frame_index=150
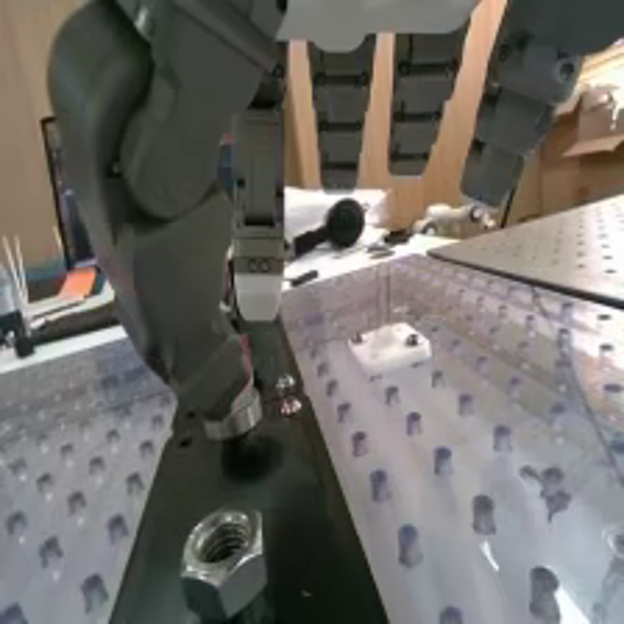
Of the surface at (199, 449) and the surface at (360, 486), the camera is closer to the surface at (360, 486).
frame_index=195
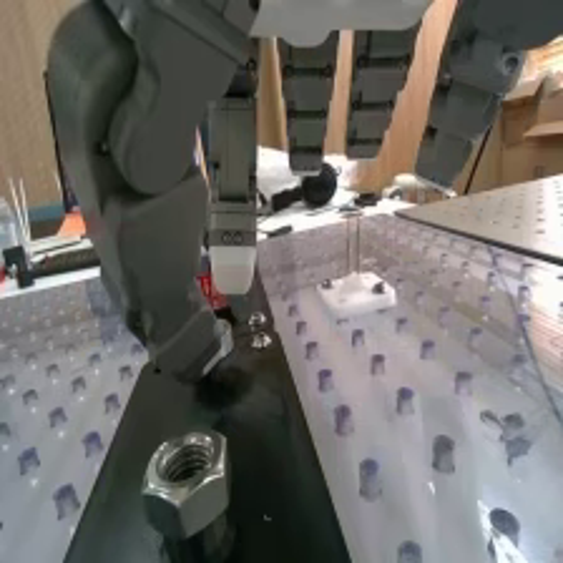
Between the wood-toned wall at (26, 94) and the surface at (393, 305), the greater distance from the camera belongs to the wood-toned wall at (26, 94).
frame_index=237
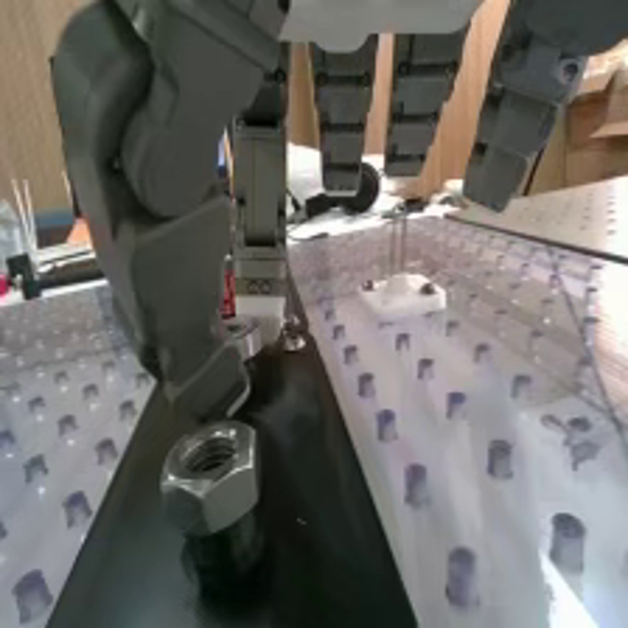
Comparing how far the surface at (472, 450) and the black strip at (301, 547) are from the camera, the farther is the surface at (472, 450).
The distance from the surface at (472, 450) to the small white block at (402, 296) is 10.0 cm.
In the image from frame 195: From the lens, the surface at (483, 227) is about 31.4 cm away.
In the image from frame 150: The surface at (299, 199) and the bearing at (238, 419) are 98.5 cm apart.
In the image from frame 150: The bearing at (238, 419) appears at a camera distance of 14.5 cm.
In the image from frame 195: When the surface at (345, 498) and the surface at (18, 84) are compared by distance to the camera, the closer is the surface at (345, 498).
